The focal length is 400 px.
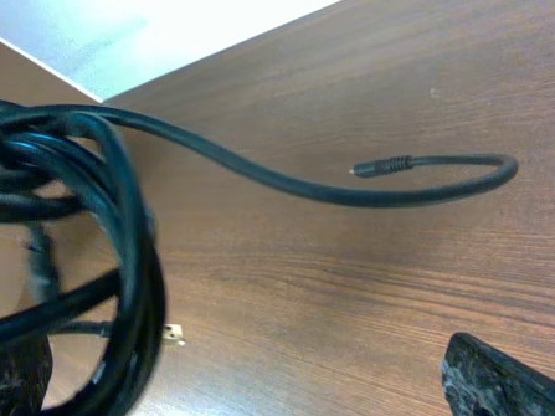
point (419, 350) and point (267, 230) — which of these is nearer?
point (419, 350)

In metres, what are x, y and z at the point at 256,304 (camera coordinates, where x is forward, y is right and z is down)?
(0.465, -0.025, 0.112)

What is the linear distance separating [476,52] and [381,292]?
25.8cm

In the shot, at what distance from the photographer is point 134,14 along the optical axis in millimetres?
708

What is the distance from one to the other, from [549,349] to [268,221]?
304 mm

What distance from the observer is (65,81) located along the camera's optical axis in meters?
0.995

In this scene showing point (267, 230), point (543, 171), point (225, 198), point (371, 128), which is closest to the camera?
point (543, 171)

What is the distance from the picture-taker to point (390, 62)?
18.95 inches

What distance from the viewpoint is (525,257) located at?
12.59 inches

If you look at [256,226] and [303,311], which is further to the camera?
[256,226]

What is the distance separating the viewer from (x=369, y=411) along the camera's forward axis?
34.5 cm

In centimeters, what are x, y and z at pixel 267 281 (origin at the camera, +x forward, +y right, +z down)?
(46.8, -1.2, 8.5)

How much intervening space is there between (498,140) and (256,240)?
279 millimetres

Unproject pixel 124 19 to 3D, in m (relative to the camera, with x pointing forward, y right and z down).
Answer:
(0.729, -0.284, -0.351)

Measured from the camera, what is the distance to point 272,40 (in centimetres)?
65.5

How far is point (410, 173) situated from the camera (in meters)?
0.409

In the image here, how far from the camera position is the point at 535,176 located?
33.8 centimetres

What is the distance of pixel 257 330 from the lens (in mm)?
449

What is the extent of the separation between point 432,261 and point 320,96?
269 mm

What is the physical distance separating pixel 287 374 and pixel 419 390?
0.131 meters

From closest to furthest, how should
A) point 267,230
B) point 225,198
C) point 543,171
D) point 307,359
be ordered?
point 543,171 → point 307,359 → point 267,230 → point 225,198

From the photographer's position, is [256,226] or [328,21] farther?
[328,21]

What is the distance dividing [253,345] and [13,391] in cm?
38.8
